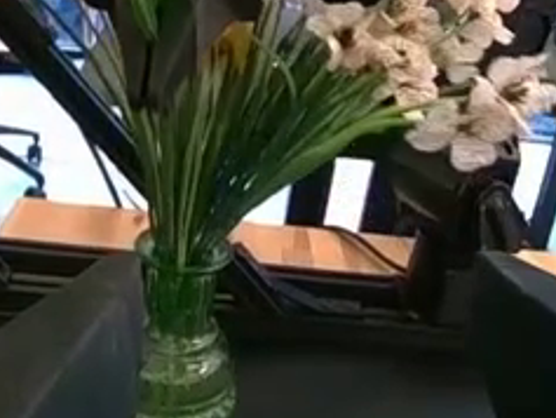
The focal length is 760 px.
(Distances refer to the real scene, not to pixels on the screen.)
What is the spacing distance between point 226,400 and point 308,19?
214 mm

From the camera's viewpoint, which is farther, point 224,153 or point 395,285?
point 395,285

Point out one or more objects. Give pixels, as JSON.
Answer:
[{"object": "clear vase", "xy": [186, 365]}]

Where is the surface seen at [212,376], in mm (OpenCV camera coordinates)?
(-34, 85, 399)

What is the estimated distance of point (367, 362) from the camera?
21.78 inches

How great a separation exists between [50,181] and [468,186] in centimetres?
221.8

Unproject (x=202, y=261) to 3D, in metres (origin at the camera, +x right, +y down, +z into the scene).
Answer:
(-0.036, 0.025, 0.370)

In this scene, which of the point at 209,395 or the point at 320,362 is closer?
the point at 209,395

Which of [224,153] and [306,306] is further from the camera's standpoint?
[306,306]

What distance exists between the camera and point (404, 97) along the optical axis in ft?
0.99

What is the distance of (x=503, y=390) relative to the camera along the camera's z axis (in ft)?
0.32

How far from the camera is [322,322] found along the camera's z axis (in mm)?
560

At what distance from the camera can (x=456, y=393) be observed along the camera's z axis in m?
0.54

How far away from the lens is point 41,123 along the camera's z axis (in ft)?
9.39

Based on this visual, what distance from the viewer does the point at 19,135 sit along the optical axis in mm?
2772

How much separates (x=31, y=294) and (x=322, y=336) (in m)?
0.21

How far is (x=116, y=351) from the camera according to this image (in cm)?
8.9

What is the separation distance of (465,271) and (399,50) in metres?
0.30
